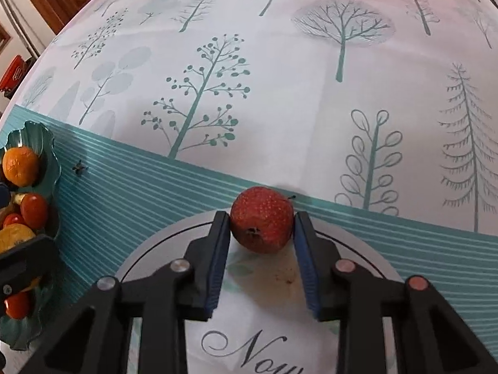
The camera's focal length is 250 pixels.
<question>In this image, is the dark red round fruit @ (261, 214) narrower than 7 cm?</question>
<answer>yes</answer>
<question>Roughly how far is the stem @ (372, 154) from the dark red round fruit @ (261, 214) in the actual scene? Tell me briefly.</question>
<answer>distance from the stem @ (372, 154) to the dark red round fruit @ (261, 214) is roughly 8.0 cm</answer>
